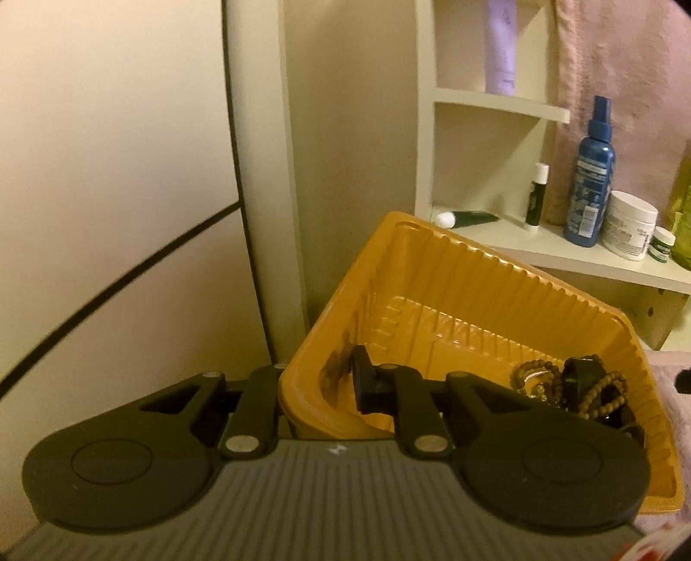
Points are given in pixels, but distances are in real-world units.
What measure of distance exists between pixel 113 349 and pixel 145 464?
9.67 inches

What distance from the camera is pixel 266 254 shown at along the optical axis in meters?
0.42

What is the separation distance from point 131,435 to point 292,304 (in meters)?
0.41

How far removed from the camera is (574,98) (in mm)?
225

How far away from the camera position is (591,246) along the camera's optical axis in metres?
0.25

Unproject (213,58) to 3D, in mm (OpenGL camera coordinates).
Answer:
(-136, 233, -277)

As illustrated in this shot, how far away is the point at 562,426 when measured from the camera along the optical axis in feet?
0.18

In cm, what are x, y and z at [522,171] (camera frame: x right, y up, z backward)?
(20.5, 11.1, -30.0)

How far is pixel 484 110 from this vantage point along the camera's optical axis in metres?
0.28

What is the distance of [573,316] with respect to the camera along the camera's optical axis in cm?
22.7

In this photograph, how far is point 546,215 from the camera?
0.990 feet

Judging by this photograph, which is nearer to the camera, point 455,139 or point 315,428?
point 315,428

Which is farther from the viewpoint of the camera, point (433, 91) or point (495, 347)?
point (495, 347)

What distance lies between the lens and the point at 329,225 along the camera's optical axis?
1.355 ft

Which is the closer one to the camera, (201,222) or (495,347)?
(495,347)

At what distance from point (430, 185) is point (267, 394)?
22.7 centimetres

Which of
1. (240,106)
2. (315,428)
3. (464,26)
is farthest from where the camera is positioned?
(240,106)

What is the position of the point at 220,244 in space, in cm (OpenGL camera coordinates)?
(-13.7, 3.1, -36.0)

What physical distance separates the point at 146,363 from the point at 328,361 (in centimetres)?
24.2

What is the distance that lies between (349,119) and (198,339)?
0.30 metres

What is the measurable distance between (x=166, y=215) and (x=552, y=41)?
0.44 metres

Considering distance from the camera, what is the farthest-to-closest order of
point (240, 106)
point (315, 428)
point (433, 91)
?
point (240, 106) > point (433, 91) > point (315, 428)

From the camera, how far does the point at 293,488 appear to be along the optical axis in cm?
4.6
